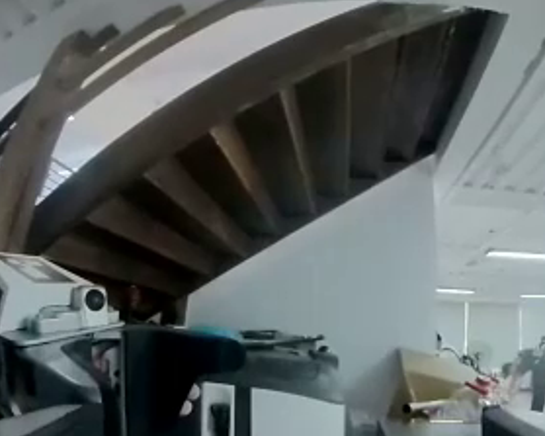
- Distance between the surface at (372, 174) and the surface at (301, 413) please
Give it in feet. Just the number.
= 6
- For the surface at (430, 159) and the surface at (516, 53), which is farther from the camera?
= surface at (430, 159)
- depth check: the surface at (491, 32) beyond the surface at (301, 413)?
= Yes
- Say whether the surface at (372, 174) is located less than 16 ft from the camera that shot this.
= Yes
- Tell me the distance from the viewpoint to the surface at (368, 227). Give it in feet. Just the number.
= 7
